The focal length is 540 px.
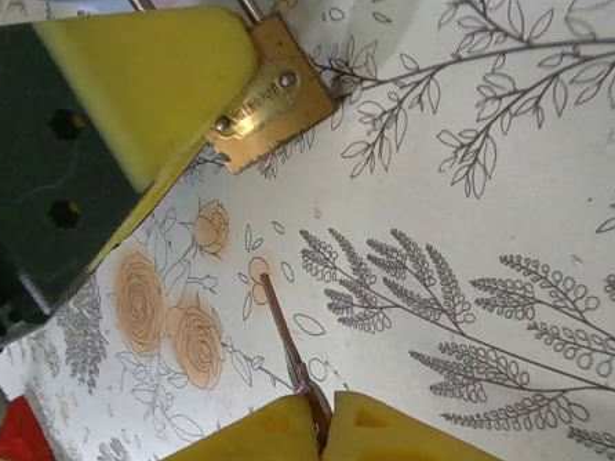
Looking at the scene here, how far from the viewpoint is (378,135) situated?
119 mm

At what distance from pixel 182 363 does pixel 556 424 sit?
0.410 feet

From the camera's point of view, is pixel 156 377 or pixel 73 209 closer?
pixel 73 209

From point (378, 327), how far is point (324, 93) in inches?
2.13

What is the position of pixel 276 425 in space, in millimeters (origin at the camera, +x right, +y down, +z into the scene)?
(-5, 29, 80)

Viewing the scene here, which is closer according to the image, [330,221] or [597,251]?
[597,251]

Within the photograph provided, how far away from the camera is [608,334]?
0.087 m

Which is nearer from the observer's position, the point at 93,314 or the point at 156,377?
the point at 156,377

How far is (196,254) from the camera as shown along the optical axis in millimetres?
175

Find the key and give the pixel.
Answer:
(284, 336)

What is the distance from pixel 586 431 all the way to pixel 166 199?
0.144m

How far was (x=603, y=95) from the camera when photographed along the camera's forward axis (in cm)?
8.6

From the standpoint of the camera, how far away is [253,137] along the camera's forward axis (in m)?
0.125

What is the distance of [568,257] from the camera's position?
0.299 ft

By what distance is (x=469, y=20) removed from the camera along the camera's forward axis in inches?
4.03

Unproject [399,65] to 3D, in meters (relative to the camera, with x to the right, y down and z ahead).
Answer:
(0.020, -0.035, 0.115)

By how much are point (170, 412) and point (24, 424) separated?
15.8 cm

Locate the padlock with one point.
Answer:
[275,95]

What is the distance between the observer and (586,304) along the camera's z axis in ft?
0.293
